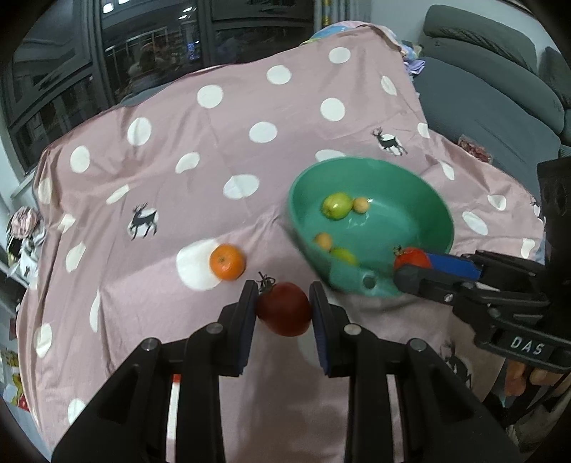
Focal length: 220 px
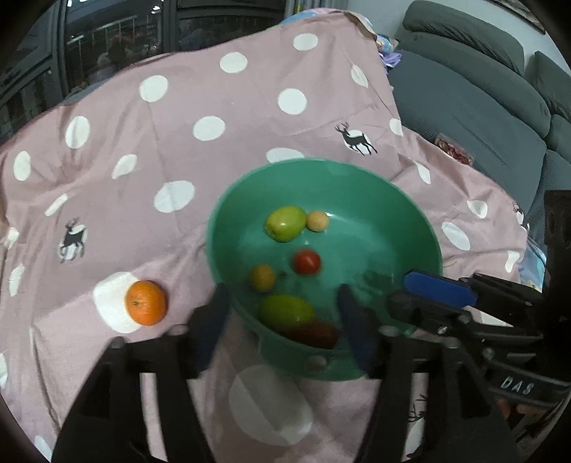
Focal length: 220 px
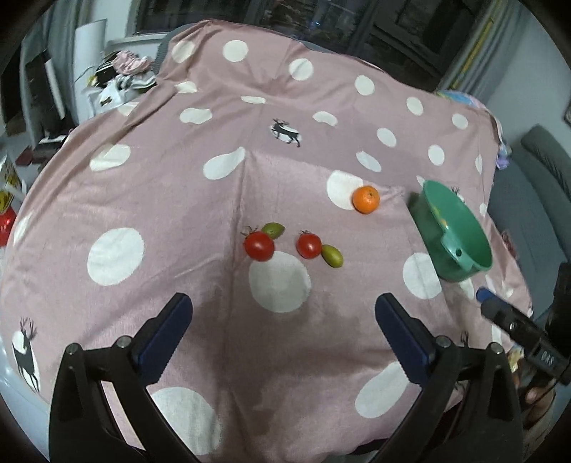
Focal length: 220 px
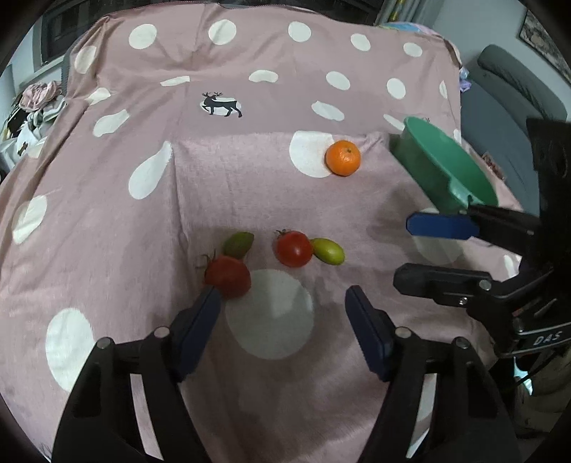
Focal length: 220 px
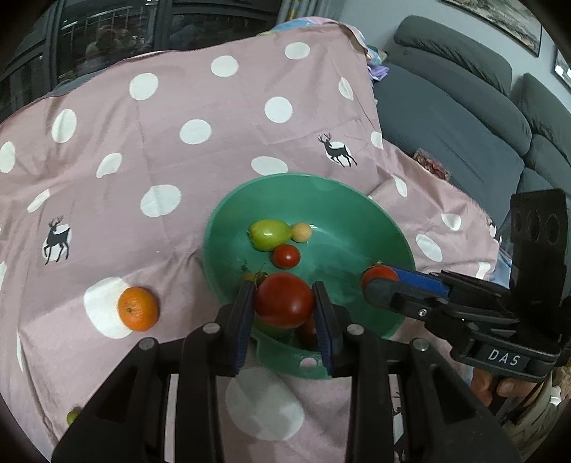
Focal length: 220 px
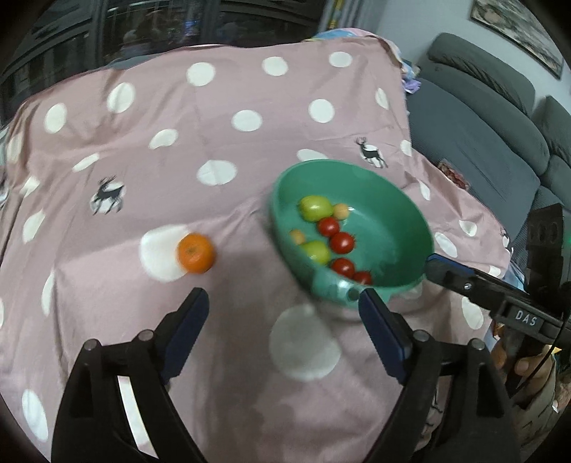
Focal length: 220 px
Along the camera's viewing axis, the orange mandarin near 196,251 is 214 millimeters out.
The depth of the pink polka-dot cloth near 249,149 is 416 millimeters.
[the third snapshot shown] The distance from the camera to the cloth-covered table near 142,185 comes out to 235 millimeters.
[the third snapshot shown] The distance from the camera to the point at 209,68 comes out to 444 millimeters.
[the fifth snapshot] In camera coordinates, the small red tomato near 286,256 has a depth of 246 millimeters.
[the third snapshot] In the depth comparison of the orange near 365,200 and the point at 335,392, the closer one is the point at 335,392.
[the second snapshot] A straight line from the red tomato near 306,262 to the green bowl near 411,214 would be 124 millimeters long.
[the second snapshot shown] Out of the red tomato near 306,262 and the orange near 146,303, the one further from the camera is the red tomato.
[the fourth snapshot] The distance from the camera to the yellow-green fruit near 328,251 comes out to 180 millimeters.
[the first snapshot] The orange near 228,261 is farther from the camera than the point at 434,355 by 192 millimeters.
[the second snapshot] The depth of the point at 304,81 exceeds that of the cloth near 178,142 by 58 millimeters.
